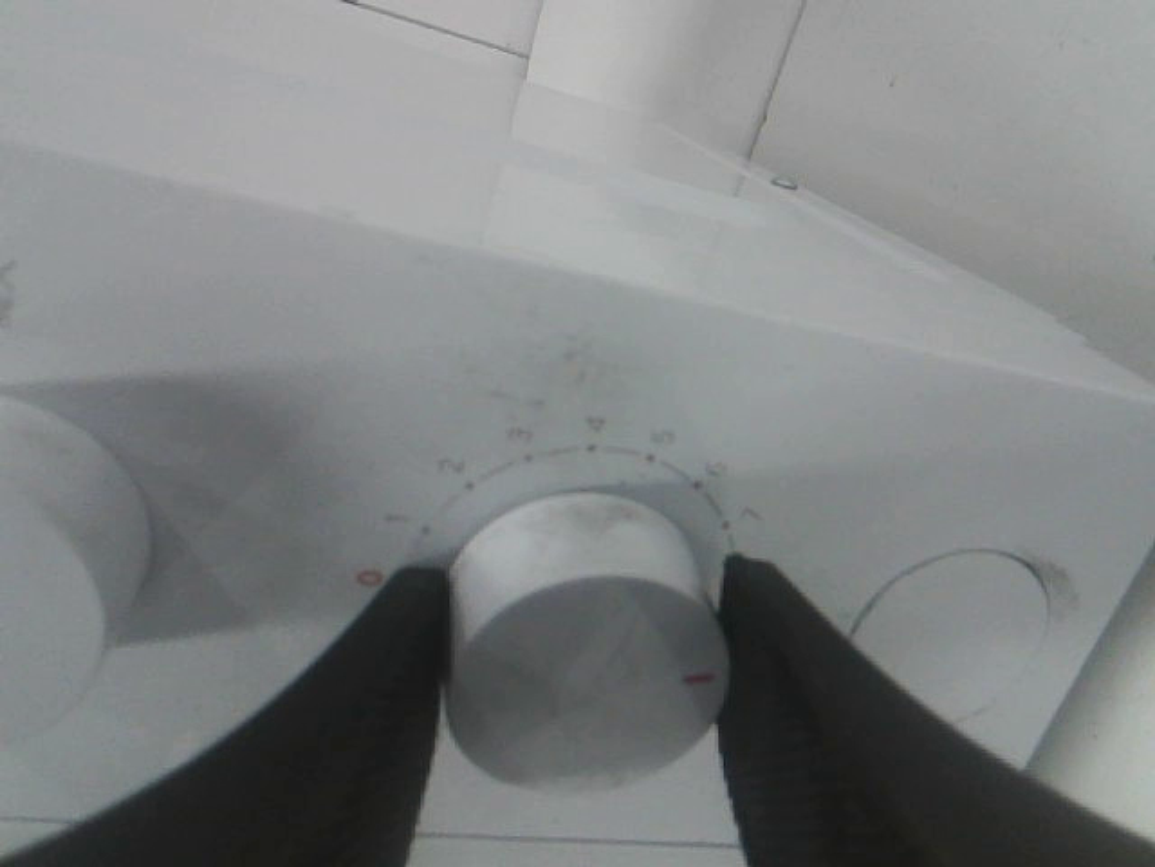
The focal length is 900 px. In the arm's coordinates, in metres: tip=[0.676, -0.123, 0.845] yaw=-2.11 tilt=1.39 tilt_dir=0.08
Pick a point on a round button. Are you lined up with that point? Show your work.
Round button: pixel (74, 522)
Spot straight below the gripper: (579, 635)
Gap right in the picture: about 0.014 m, ignoring height (the point only appears left of the landing spot because of the viewpoint)
Gap up in the picture: about 0.002 m
Picture right, in the arm's axes = (cos(yaw), sin(yaw)) = (cos(-2.11), sin(-2.11)) = (-0.513, -0.858)
Picture up, in the arm's axes = (-sin(yaw), cos(yaw)) = (0.858, -0.513)
Move = gap right * picture right + gap up * picture up = 0.014 * (-0.513, -0.858) + 0.002 * (0.858, -0.513) = (-0.005, -0.013) m
Target = tip + move = (0.676, -0.123) + (-0.005, -0.013) = (0.671, -0.136) m
Distance to move = sqrt((-0.005)^2 + (-0.013)^2) = 0.014 m
Lined up (within 0.02 m)? 0.014 < 0.02, so yes
